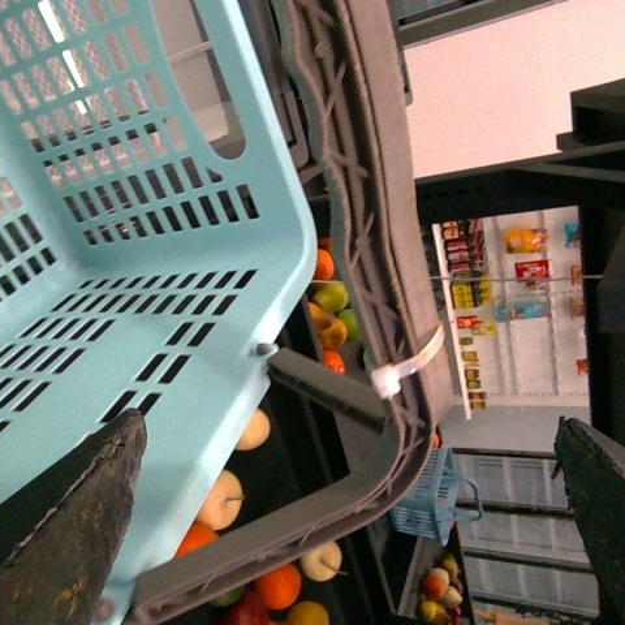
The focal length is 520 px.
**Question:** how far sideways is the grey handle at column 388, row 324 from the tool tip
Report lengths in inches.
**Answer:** 0.6in right

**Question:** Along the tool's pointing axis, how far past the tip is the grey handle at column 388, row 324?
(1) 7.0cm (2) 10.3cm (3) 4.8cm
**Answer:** 3

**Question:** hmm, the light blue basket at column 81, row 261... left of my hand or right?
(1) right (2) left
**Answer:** 2

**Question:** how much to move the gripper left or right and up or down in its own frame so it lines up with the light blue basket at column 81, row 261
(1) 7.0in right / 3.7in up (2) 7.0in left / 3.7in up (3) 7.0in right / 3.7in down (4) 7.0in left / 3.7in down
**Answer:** 4

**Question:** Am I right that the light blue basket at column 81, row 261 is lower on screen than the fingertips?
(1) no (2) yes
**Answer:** 1

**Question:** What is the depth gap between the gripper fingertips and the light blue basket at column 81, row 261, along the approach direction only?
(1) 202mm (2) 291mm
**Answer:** 2

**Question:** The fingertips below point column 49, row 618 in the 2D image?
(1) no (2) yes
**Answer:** 1

